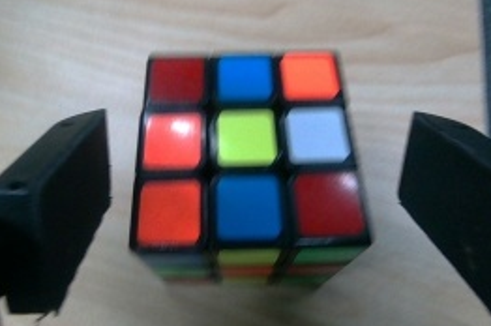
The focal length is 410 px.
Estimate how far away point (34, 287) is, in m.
0.067
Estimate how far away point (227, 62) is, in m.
0.117
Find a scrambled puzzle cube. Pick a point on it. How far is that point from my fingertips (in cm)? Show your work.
Where the fingertips would meet: at (247, 141), depth ~ 11.2 cm
Scrambled puzzle cube: at (250, 216), depth ~ 9.5 cm
Forward = object depth - fingertip depth = 9.5 - 11.2 = -1.7 cm
Right of the fingertips ~ -0.1 cm
Down from the fingertips ~ 1.7 cm
Total distance = sqrt(forward**2 + right**2 + down**2) = sqrt((-1.7)**2 + (-0.1)**2 + 1.7**2) = 2.4 cm
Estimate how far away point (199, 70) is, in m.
0.116
